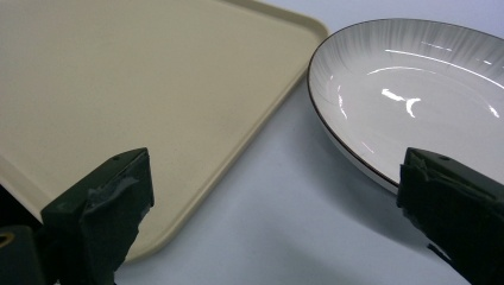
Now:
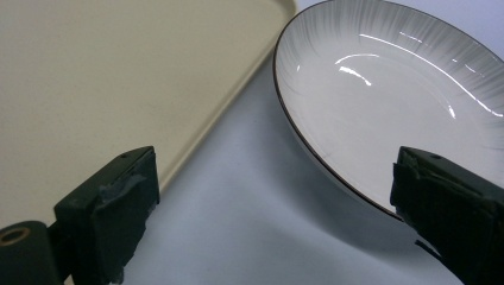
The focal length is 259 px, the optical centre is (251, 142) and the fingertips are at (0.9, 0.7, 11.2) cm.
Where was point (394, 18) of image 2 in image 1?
[424, 33]
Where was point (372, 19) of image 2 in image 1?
[402, 36]
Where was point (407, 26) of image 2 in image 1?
[438, 39]
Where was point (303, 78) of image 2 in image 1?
[336, 90]
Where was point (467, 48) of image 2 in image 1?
out of view
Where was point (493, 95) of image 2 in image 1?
out of view
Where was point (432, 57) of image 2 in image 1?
[469, 65]
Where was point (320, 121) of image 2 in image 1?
[354, 127]
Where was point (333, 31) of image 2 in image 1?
[363, 49]
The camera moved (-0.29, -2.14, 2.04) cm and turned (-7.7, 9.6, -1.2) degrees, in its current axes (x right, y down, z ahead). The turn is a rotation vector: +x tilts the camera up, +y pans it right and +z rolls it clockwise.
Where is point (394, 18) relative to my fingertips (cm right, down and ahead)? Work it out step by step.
In image 1: (424, 33)
Lens distortion: small
Corrected for the turn = (424, 33) rotated by (7.7, -9.6, 1.2) degrees = (378, 5)
Parallax in x = 378 − 394 = -16 px
Pixels from centre = 378 − 251 = 127 px
Depth = (focal length × move right − pixels from centre × move ahead) ÷ parallax = (259 × (-0.29) − 127 × 2.04) ÷ (-16) = (-75.11 − 259.08) ÷ (-16) = -334.19 ÷ (-16) = 20.9 cm
Right of the camera = (x − centre x) × depth ÷ focal length = (394 − 251) × 20.9 ÷ 259 = 11.5 cm
Down from the camera = (y − centre y) × depth ÷ focal length = (18 − 142) × 20.9 ÷ 259 = -10.0 cm
From the fingertips = (right, down, depth) − fingertips = (11.5, -10.0, 20.9) − (0.9, 0.7, 11.2) = (10.6, -10.7, 9.7) cm
If I closed now, would that point be between the fingertips? no
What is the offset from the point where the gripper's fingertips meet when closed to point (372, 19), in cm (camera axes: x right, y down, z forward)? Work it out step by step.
In image 1: (402, 36)
Lens distortion: small
Corrected for the turn = (402, 36) rotated by (7.7, -9.6, 1.2) degrees = (358, 6)
Parallax in x = 358 − 372 = -14 px
Pixels from centre = 358 − 251 = 107 px
Depth = (focal length × move right − pixels from centre × move ahead) ÷ parallax = (259 × (-0.29) − 107 × 2.04) ÷ (-14) = (-75.11 − 218.28) ÷ (-14) = -293.39 ÷ (-14) = 21.0 cm
Right of the camera ≈ 9.9 cm
Down from the camera ≈ -10.0 cm
From the fingertips = (right, down, depth) − fingertips = (9.9, -10.0, 21.0) − (0.9, 0.7, 11.2) = (9.0, -10.7, 9.8) cm
If I closed now, would that point be between the fingertips? no
